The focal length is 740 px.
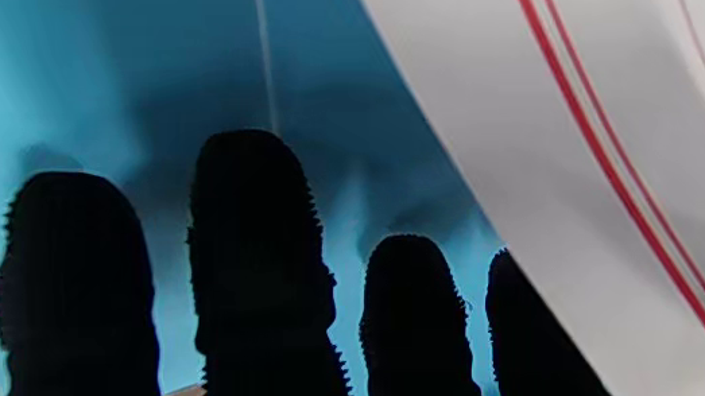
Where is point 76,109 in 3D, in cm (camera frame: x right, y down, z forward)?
(-3.5, -1.1, 10.0)

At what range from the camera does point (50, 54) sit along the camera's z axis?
9.4cm

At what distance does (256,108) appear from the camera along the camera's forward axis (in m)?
0.111

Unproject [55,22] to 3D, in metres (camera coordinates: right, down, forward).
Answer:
(-0.034, -0.020, 0.092)

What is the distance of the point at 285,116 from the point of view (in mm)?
114

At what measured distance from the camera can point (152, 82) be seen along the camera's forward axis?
10.2cm

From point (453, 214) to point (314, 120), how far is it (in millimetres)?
41

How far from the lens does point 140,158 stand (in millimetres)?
110

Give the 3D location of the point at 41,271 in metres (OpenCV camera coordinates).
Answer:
(-0.035, 0.009, 0.088)

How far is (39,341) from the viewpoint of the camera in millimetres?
84

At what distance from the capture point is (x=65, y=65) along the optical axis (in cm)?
9.6

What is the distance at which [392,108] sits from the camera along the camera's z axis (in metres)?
0.121

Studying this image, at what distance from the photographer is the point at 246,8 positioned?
9.9cm
